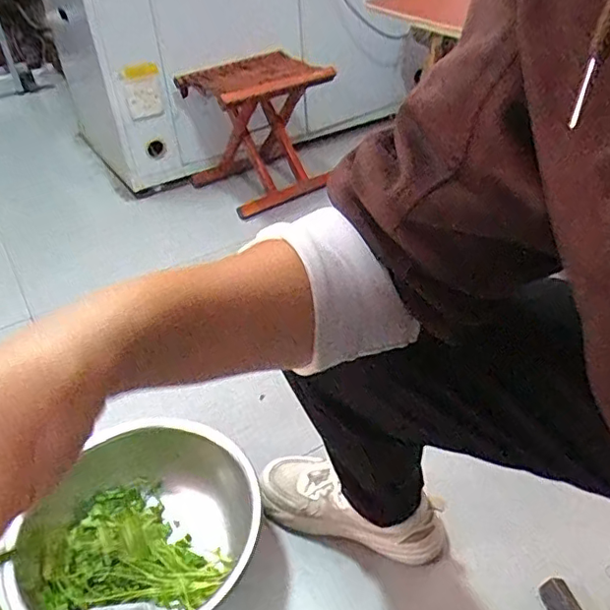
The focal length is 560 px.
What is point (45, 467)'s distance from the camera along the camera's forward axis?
0.178m

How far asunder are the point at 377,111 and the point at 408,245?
5.442 feet

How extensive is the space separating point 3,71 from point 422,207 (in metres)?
2.410

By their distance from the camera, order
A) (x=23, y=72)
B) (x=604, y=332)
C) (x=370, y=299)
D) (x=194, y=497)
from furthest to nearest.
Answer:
(x=23, y=72)
(x=194, y=497)
(x=370, y=299)
(x=604, y=332)

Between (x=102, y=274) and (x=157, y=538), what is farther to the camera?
(x=102, y=274)

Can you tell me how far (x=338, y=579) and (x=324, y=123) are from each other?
1.313 metres

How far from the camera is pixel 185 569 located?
685 mm

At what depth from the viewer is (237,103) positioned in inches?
47.92

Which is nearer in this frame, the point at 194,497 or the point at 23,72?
the point at 194,497

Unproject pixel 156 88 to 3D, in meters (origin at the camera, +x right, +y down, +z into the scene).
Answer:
(-0.371, -0.544, 1.393)

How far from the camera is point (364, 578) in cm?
68.1

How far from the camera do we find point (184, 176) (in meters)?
1.531

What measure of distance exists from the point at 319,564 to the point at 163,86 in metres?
1.236

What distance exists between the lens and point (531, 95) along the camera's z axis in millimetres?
207

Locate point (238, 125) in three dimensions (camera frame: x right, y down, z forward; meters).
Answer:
(-0.160, -0.431, 1.335)

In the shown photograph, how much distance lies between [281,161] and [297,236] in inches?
51.73

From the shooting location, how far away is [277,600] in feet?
2.166

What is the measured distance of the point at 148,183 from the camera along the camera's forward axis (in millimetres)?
1479

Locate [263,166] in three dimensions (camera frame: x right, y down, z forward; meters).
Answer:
(-0.117, -0.386, 1.552)

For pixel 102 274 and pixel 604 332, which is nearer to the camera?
pixel 604 332

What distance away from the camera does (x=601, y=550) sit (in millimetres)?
653

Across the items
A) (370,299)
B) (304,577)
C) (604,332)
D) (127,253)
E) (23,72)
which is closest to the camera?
(604,332)

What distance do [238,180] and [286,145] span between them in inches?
6.61
